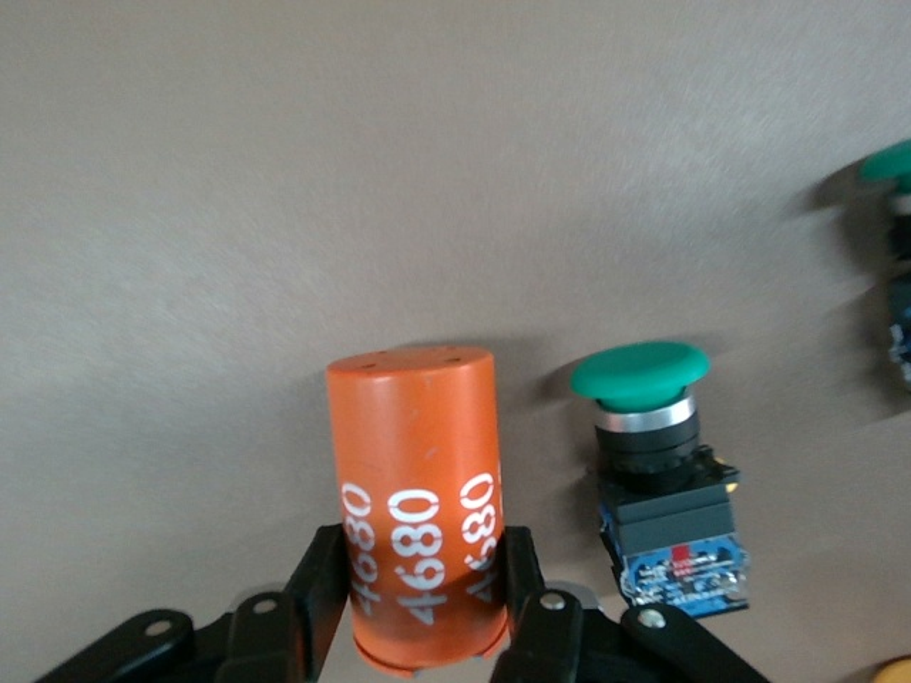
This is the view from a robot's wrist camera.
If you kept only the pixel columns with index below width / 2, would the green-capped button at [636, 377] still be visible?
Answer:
no
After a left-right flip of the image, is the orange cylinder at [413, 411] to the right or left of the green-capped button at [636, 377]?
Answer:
right
